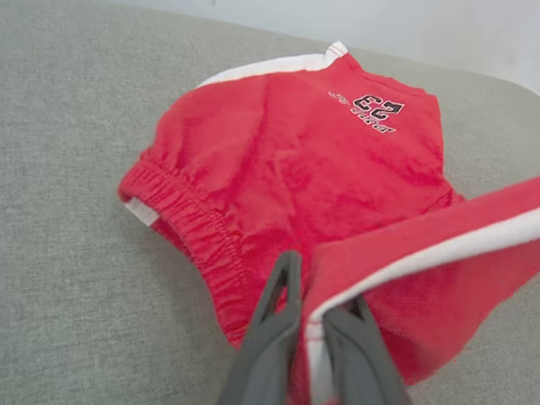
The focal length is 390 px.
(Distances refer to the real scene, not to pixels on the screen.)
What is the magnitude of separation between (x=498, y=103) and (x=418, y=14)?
0.338 m

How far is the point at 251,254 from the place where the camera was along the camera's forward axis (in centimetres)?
17.2

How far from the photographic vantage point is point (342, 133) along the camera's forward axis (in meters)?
0.281

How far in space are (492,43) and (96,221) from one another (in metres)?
0.966

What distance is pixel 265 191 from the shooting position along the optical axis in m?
0.208

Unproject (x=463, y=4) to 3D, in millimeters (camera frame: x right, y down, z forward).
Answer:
(383, -394, 761)

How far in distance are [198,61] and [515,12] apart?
82.2 centimetres

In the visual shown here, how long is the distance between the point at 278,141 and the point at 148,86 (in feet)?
0.323

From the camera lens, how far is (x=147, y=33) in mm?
329

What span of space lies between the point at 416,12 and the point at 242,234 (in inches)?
29.27

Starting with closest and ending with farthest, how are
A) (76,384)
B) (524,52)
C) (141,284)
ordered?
(76,384) → (141,284) → (524,52)

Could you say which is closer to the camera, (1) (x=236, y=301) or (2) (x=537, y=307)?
(1) (x=236, y=301)

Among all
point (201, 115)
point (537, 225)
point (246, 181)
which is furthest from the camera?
point (201, 115)

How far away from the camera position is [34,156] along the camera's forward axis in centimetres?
20.8

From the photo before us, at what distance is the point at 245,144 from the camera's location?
0.216 meters

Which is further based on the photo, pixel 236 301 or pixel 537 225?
pixel 236 301

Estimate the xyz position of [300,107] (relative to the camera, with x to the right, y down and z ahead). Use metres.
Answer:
(0.023, -0.068, 0.284)

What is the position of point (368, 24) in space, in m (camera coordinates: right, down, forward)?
(0.186, -0.334, 0.738)

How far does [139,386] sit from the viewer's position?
157mm

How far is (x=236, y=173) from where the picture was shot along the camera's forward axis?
198 millimetres

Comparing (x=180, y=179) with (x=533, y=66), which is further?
(x=533, y=66)

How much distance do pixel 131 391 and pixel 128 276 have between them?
5.1 centimetres

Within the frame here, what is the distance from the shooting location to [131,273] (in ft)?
0.602
